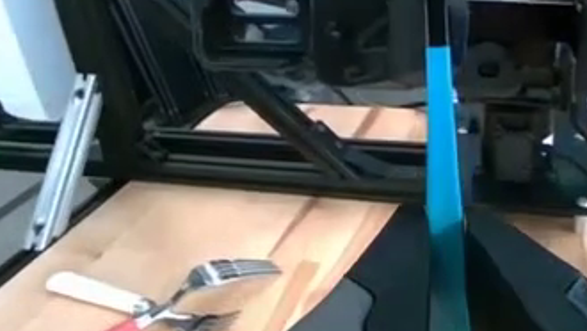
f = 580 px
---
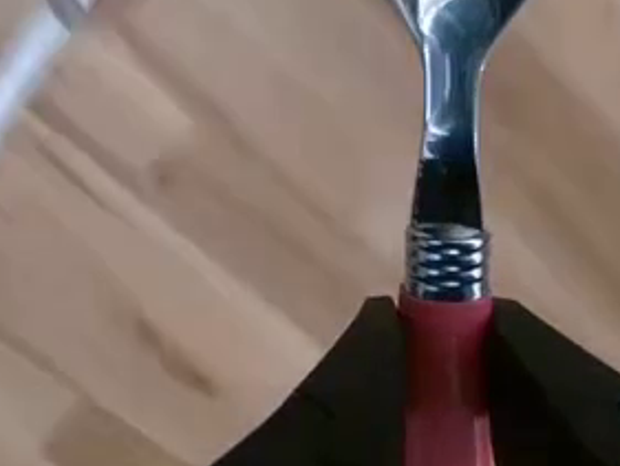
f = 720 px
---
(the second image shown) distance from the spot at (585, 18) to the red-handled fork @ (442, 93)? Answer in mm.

roughly 234 millimeters

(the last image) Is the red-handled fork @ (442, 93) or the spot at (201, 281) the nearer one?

The red-handled fork @ (442, 93) is the nearer one.

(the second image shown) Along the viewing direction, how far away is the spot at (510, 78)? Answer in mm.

Roughly 301 millimeters from the viewpoint.

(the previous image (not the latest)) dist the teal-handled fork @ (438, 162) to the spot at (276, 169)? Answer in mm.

Around 433 millimeters, point to point.

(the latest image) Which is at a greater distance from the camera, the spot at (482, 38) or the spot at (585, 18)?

The spot at (585, 18).

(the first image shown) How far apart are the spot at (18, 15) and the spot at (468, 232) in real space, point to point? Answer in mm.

Estimated: 3314 millimeters.

